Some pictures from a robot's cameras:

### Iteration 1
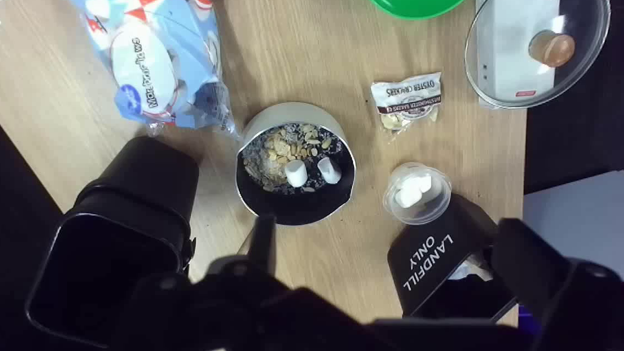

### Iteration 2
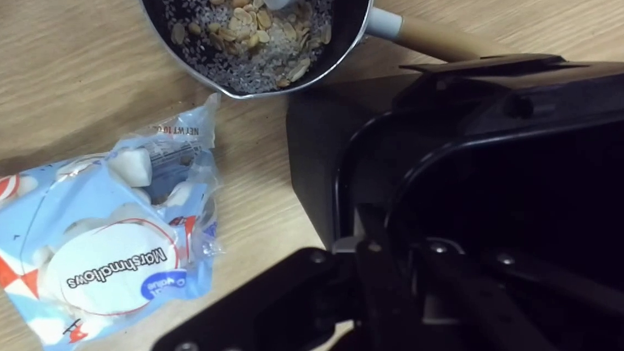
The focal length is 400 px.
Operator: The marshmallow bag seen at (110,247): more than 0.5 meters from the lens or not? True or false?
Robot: false
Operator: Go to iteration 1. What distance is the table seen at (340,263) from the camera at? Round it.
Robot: 0.73 meters
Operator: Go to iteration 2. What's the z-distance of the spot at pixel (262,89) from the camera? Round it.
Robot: 0.36 meters
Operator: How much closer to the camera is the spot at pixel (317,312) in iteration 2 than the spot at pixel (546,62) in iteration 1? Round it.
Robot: 0.38 meters
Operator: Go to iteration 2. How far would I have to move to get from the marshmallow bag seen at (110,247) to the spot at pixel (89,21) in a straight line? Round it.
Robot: 0.18 meters
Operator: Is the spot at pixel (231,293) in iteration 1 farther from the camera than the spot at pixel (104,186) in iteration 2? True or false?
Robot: false
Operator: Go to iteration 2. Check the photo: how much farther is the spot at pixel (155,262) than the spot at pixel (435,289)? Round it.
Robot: 0.16 meters
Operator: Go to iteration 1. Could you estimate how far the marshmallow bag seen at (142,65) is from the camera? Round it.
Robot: 0.45 meters
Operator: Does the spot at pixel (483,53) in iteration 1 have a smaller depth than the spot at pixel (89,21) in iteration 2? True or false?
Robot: false
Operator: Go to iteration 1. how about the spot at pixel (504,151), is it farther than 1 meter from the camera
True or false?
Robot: false
